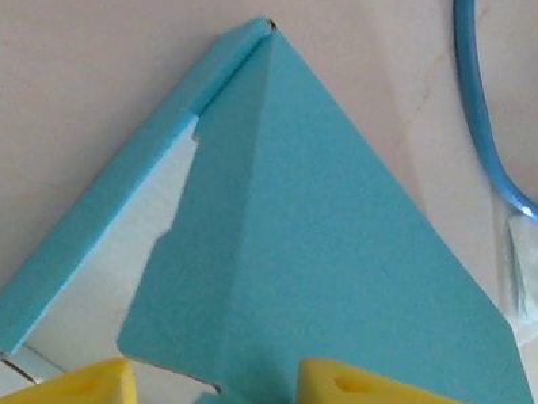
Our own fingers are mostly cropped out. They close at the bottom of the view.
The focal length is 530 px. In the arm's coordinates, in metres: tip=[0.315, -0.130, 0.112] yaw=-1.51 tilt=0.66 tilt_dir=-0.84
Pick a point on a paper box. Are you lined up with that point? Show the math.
Paper box: at (315, 216)
Going straight down, the gripper lands at: (215, 386)
Gap right in the image ~ 0.050 m
Gap up in the image ~ 0.024 m
Image right, in the arm's axes = (cos(yaw), sin(yaw)) = (cos(-1.51), sin(-1.51)) = (0.061, -0.998)
Image up, in the arm's axes = (-sin(yaw), cos(yaw)) = (0.998, 0.061)
Move = gap right * image right + gap up * image up = 0.050 * (0.061, -0.998) + 0.024 * (0.998, 0.061) = (0.027, -0.048) m
Target = tip + move = (0.315, -0.130) + (0.027, -0.048) = (0.342, -0.178) m
Distance to move = sqrt(0.027**2 + (-0.048)**2) = 0.055 m
Lined up (within 0.02 m)? 0.055 >= 0.02, so no
